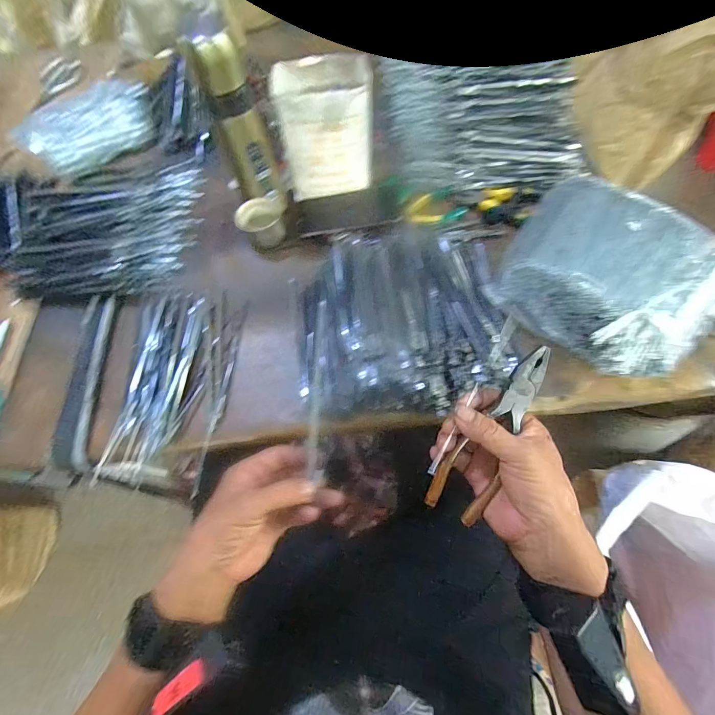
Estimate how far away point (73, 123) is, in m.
0.62
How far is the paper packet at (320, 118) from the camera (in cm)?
51.9
